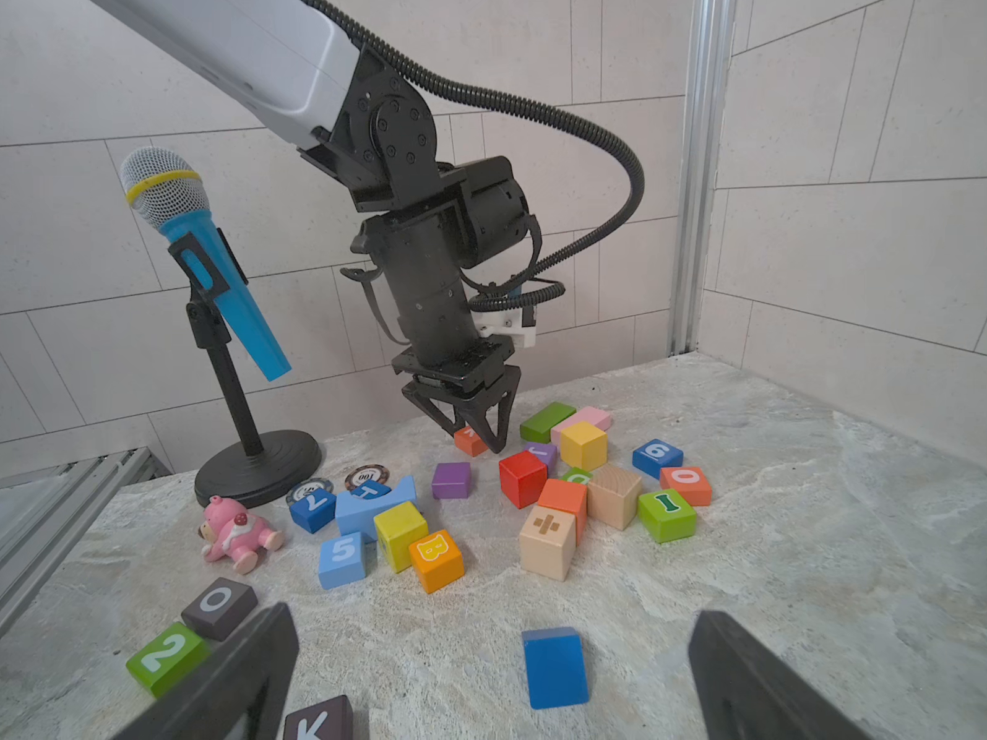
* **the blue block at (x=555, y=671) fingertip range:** 16 cm
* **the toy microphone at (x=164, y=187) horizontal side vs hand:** left
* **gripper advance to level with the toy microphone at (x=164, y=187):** 28 cm
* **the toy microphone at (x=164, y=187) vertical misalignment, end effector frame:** 8 cm up
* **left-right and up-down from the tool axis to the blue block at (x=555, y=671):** 3 cm right, 13 cm down
